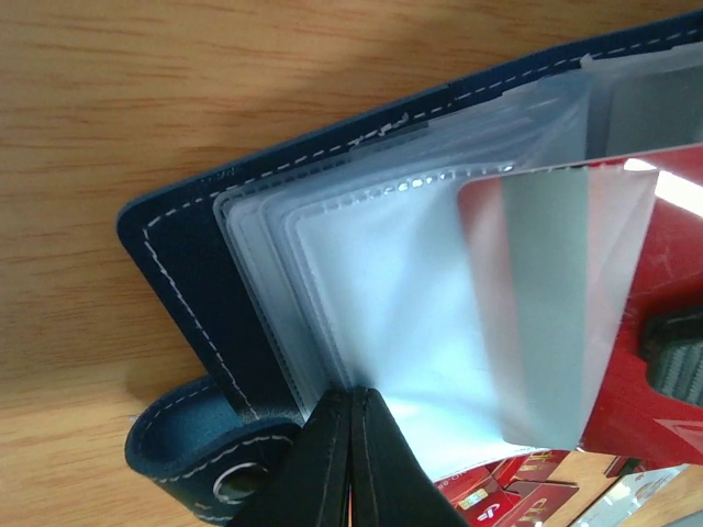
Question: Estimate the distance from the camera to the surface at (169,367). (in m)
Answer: 0.085 metres.

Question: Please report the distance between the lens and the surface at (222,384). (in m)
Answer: 0.085 metres.

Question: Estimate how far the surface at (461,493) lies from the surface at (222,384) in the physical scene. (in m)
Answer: 0.112 metres.

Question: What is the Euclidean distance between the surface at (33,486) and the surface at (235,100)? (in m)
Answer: 0.090 metres.

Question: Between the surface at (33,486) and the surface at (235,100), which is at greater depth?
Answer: The surface at (33,486).

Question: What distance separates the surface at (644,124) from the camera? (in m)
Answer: 0.075 metres.

